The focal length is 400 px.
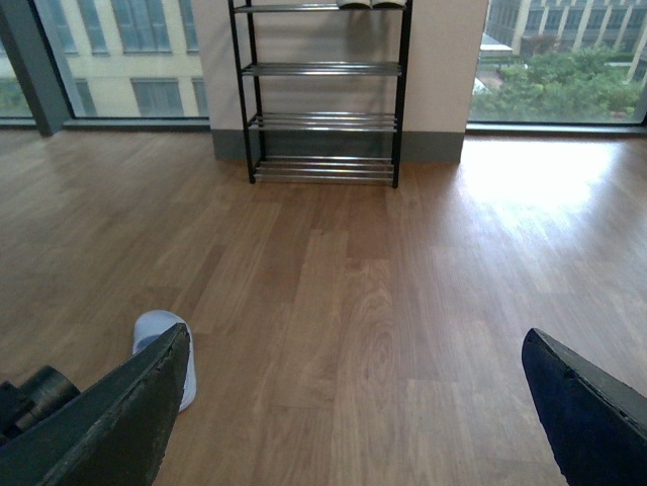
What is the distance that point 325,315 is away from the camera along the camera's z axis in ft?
2.73

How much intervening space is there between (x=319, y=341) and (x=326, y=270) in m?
0.23

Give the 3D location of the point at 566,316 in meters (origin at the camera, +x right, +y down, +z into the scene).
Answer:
(0.502, 0.142, 0.825)

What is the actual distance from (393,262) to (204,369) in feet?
1.66

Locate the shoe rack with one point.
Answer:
(324,122)

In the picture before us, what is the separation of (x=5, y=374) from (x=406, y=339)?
730mm

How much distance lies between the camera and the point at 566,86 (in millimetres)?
1728

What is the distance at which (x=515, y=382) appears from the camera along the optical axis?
68.6 cm

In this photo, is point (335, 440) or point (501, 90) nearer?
point (335, 440)

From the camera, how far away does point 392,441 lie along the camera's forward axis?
60.2cm

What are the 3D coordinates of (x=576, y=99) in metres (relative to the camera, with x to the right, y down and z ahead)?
(1.109, -0.649, 1.749)

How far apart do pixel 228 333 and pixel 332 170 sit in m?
0.84

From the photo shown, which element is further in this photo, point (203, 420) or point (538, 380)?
point (203, 420)

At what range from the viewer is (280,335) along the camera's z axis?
784 millimetres

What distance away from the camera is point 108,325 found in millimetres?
807

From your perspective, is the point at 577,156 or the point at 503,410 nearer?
the point at 503,410

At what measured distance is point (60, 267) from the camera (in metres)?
0.97

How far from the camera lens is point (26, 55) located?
1.67 meters
